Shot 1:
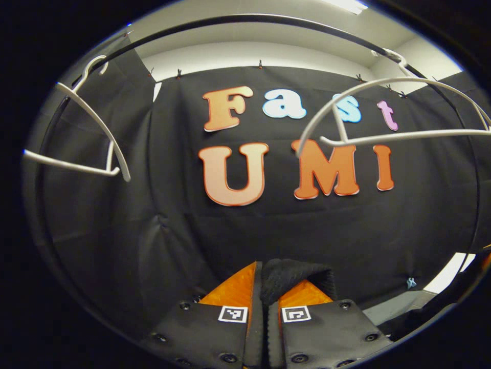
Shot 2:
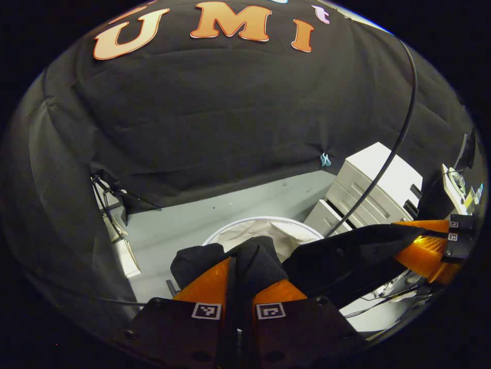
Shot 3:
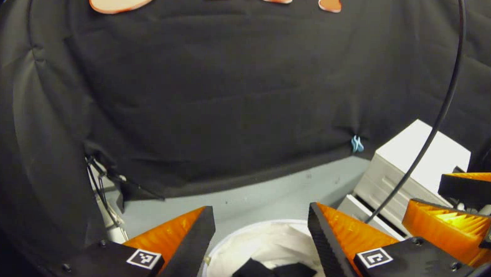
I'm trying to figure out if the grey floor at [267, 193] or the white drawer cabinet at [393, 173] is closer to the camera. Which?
The white drawer cabinet

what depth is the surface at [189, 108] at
Roughly 756 mm

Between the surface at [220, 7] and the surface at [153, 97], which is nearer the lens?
The surface at [220, 7]

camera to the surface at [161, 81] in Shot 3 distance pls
Roughly 643 mm

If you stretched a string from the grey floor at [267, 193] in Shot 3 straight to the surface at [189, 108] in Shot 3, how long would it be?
Roughly 656 mm

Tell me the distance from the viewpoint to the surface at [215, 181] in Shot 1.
Roughly 716 mm

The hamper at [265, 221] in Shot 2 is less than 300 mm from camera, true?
Nope

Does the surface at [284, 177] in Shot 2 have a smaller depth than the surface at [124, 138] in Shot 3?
Nope

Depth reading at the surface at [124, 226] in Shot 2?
Roughly 810 mm

